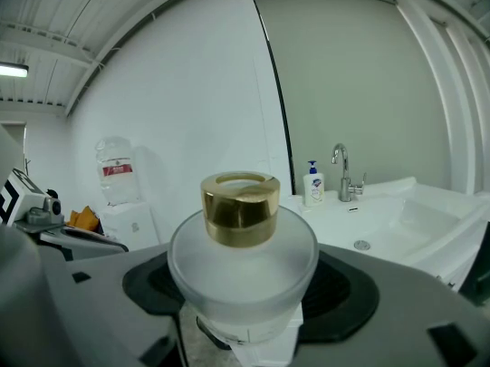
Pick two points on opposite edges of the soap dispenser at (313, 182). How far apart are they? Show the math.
Physical size ≈ 19.6 cm
Opposite edges: (313, 160), (313, 206)
Apparent size = 206 - 160 = 46 px
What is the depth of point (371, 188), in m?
0.564
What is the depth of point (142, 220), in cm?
79.7
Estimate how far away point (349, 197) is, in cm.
52.5
